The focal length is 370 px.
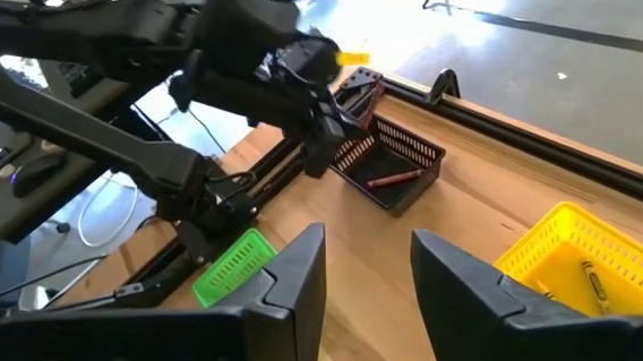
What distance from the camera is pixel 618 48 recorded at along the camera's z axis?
1541mm

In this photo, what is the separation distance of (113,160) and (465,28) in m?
2.08

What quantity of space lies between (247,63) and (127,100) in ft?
2.03

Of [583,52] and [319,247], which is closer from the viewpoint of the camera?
[319,247]

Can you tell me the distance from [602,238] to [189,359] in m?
0.42

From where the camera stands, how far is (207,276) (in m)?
0.50

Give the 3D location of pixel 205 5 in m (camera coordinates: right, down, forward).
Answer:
(-0.093, -0.141, 0.299)

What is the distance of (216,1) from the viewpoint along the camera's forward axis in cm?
28.8

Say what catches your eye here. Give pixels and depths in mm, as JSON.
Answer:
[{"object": "red crayon", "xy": [389, 180], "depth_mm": 530}, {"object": "yellow bin", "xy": [585, 272], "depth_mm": 362}]

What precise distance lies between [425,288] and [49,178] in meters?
0.95

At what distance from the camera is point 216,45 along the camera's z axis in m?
0.31

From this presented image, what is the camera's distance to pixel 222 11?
0.950ft

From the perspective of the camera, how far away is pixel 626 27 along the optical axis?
159.2 centimetres

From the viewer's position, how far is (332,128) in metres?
0.35

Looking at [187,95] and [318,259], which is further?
[187,95]

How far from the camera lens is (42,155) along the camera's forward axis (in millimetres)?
858

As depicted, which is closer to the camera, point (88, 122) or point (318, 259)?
point (318, 259)

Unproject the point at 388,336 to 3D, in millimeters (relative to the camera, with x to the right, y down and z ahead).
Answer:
(77, 177, 412)
